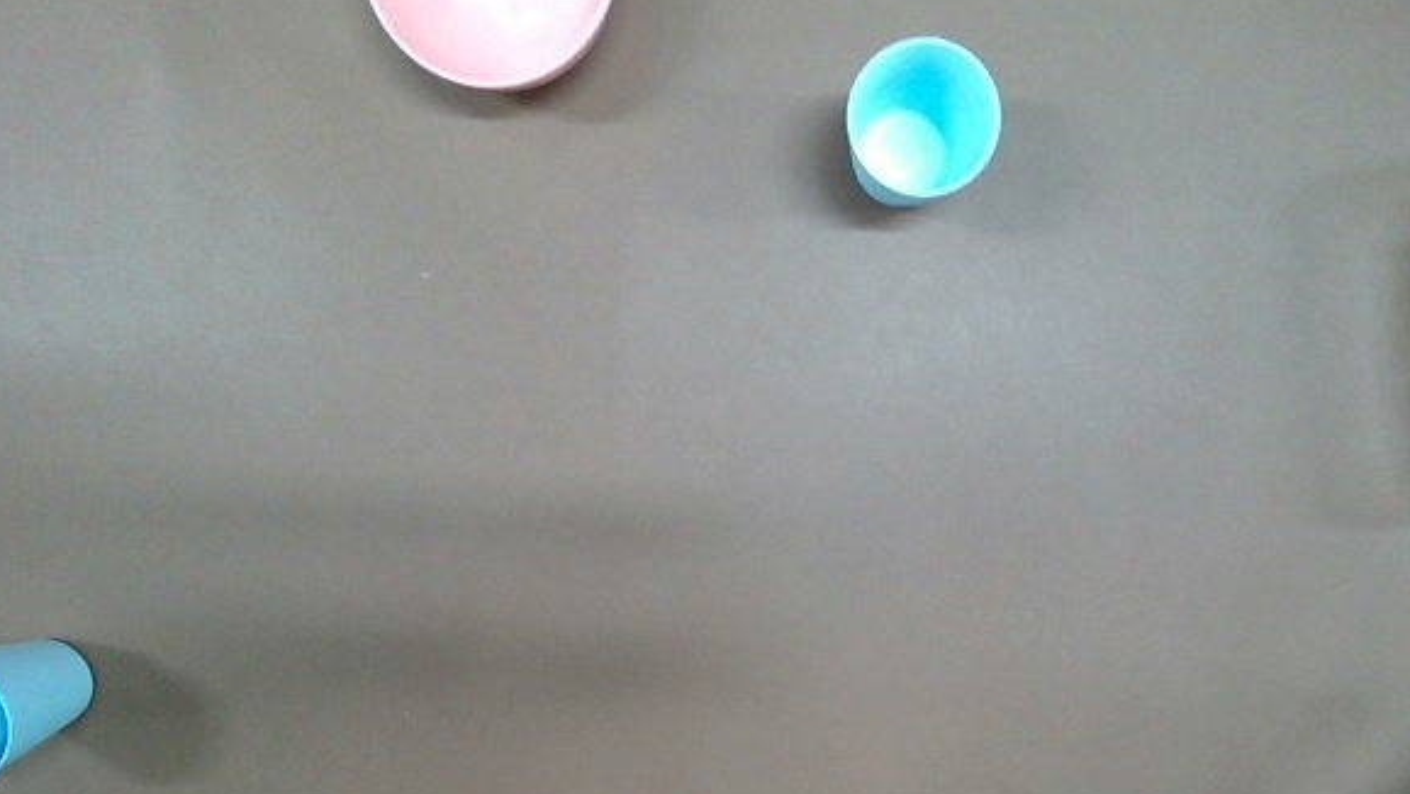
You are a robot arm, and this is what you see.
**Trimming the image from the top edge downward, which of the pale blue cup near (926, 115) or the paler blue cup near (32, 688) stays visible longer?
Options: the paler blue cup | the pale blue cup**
the paler blue cup

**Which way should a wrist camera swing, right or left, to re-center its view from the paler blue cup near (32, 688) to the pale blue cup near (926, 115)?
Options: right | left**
right

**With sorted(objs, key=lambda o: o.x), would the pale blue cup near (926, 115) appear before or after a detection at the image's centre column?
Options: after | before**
after

